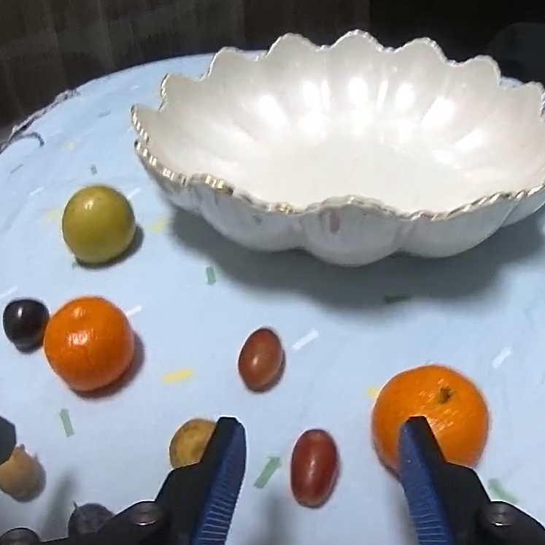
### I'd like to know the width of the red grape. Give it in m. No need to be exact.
0.02

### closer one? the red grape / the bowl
red grape

